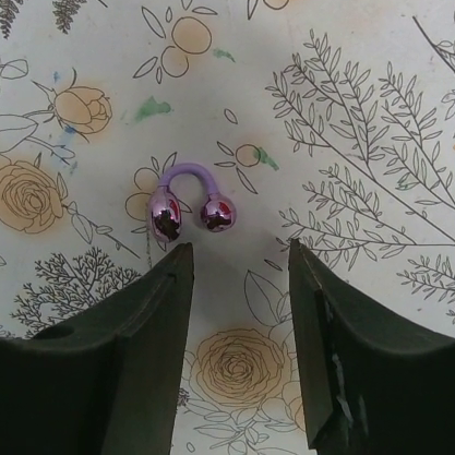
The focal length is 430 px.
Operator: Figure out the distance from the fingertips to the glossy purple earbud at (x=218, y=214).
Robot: Close to 0.015 m.
